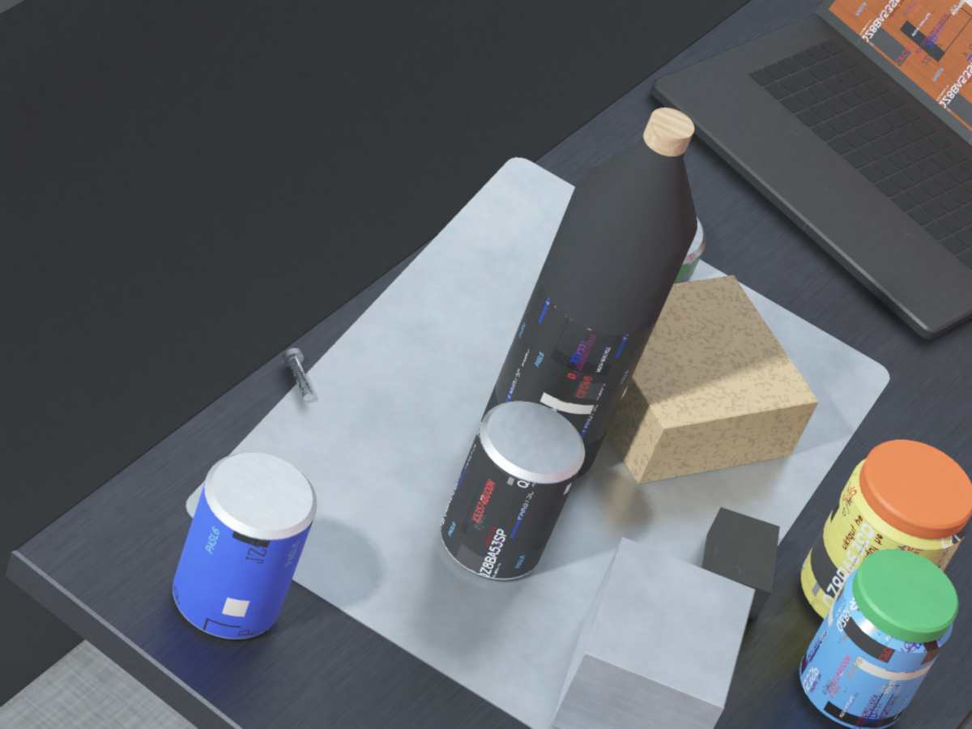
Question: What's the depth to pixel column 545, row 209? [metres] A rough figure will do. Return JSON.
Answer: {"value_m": 2.3}

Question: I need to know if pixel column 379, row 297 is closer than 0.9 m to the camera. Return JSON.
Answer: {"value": false}

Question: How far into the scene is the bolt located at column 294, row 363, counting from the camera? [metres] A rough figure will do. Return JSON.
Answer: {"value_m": 2.1}

